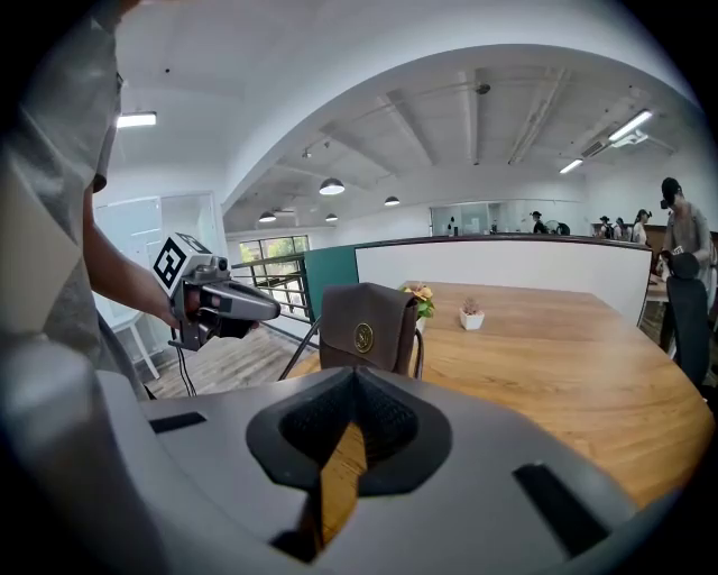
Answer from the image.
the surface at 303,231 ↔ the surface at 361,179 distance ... 266 cm
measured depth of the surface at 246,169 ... 172 cm
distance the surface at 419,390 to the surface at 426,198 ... 598 cm
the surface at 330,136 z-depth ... 271 cm
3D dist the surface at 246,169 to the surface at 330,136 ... 196 cm
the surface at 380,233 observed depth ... 569 cm
